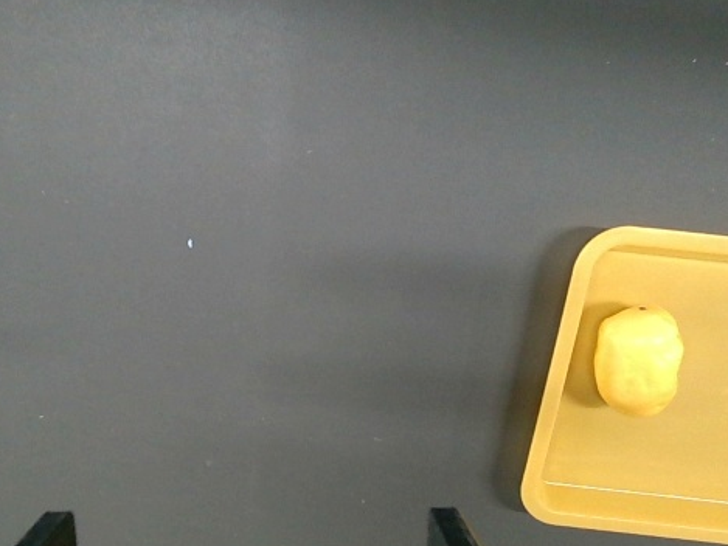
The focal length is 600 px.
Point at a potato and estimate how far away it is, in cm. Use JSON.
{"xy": [637, 362], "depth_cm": 45.3}
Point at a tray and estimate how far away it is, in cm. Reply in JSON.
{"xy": [544, 455], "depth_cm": 50.7}
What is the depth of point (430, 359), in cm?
51.5
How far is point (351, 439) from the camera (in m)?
0.542
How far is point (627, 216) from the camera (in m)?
0.471
